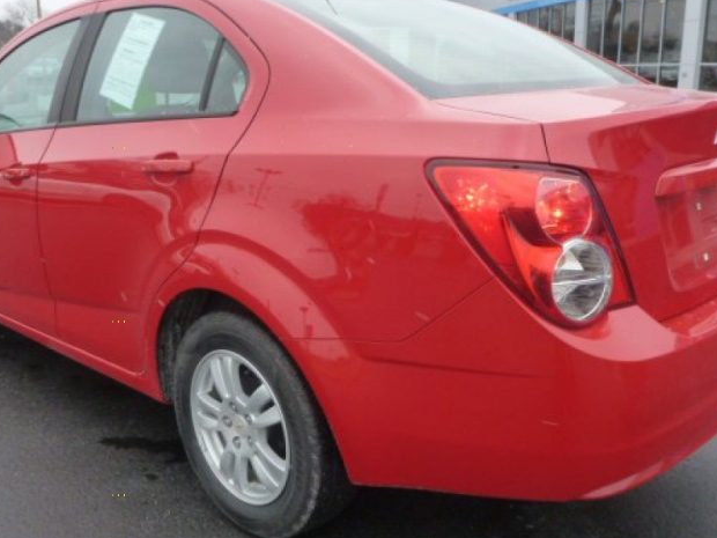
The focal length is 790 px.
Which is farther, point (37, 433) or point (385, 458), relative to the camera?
point (37, 433)

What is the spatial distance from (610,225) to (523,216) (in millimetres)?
221

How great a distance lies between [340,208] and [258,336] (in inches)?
19.0

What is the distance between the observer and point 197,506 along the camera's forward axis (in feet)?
8.70

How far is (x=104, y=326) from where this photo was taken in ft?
9.37

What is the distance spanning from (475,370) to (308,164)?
2.27 feet

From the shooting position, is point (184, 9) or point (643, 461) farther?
point (184, 9)

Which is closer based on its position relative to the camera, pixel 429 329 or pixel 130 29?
pixel 429 329

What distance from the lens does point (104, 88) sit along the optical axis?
9.50 feet

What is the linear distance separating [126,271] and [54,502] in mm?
826

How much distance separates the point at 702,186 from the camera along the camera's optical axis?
207 cm

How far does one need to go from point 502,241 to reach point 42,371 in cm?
284

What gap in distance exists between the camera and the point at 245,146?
224cm

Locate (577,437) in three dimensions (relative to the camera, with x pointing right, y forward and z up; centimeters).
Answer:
(49, 177, -38)

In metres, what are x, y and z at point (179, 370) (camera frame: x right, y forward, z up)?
(-0.58, 2.54, -0.33)

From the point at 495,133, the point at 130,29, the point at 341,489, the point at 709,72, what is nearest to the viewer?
the point at 495,133

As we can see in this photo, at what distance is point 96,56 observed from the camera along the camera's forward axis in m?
2.98

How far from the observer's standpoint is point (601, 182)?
1809mm

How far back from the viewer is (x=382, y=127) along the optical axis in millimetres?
1973

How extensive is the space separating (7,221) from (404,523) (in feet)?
6.62

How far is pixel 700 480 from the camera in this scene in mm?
2786

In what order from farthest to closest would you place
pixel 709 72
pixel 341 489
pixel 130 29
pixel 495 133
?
pixel 709 72 → pixel 130 29 → pixel 341 489 → pixel 495 133

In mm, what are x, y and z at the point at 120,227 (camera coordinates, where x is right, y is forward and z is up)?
(-798, 2621, 140)
